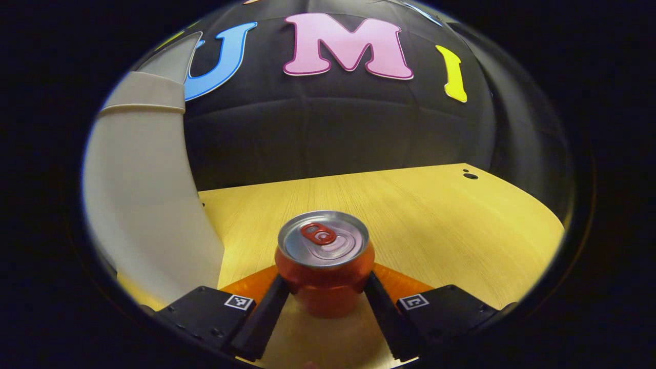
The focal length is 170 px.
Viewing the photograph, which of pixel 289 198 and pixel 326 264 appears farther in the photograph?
pixel 289 198

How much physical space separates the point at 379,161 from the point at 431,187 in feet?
0.62

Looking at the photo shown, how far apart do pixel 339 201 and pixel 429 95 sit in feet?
1.50

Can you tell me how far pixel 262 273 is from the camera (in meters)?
0.11

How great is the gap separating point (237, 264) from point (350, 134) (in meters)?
0.42

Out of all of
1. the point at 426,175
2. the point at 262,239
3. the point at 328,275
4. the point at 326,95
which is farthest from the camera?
the point at 426,175

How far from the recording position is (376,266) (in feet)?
0.41

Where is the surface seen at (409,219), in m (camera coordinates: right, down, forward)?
(0.143, 0.059, 0.264)

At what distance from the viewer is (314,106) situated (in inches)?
14.26

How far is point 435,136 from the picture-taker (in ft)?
1.45

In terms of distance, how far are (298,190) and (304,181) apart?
0.211ft

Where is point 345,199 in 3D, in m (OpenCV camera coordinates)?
(0.035, 0.024, 0.358)

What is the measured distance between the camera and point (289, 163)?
45.6 centimetres

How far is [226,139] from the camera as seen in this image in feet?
1.22

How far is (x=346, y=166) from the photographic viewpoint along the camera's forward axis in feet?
1.60

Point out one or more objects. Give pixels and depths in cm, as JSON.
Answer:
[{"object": "upright pop can", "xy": [325, 264], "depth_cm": 8.4}]

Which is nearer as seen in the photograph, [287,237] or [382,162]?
[287,237]

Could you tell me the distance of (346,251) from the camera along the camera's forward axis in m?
0.09
